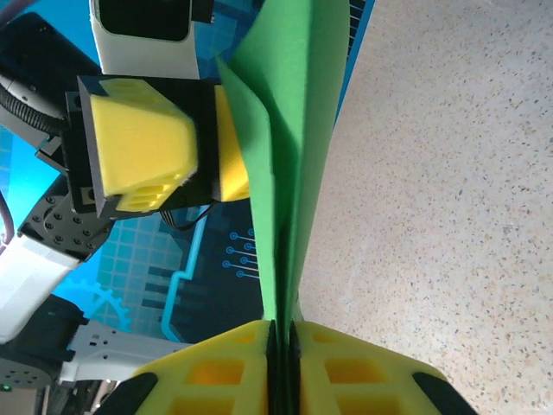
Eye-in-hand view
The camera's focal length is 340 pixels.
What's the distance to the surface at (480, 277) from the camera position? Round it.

27 centimetres

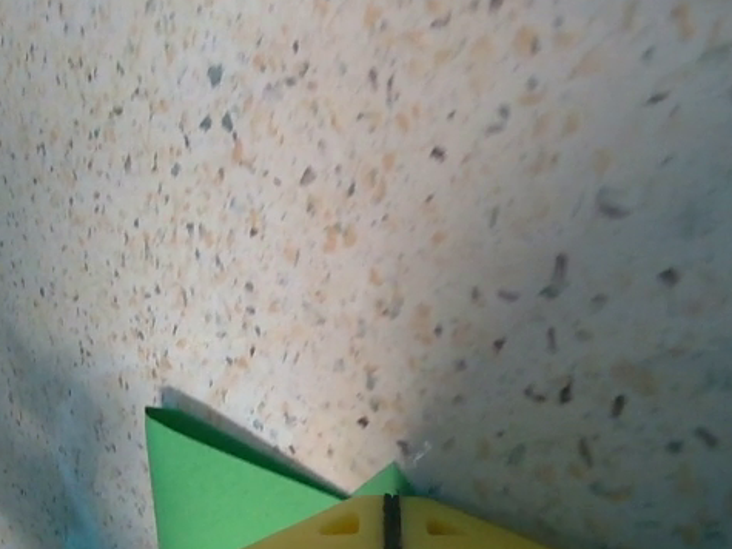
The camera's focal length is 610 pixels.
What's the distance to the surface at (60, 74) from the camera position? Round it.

15 centimetres

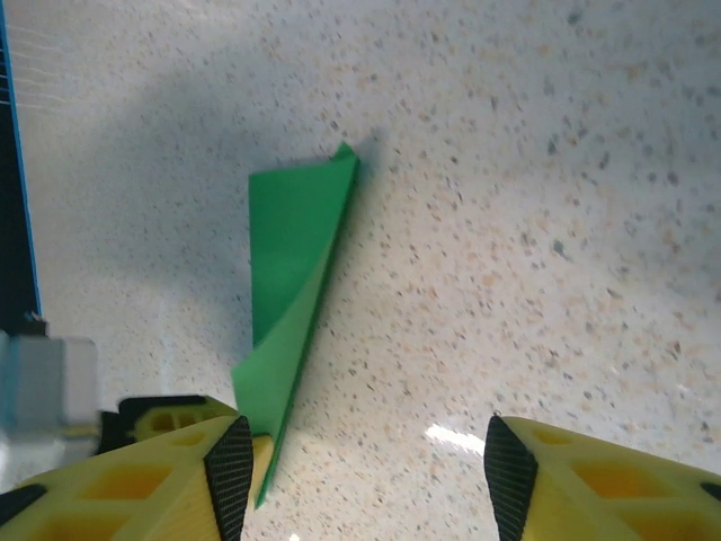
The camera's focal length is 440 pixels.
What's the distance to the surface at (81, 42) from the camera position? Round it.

40 centimetres

